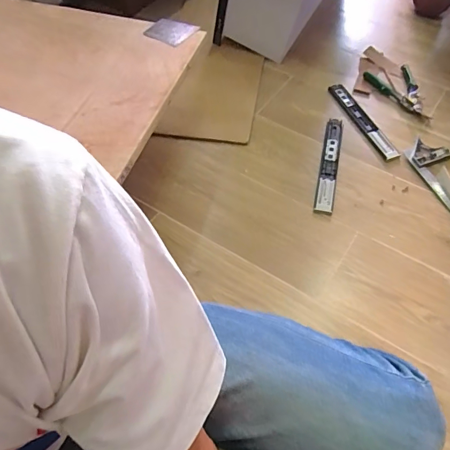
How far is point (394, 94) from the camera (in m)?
1.100
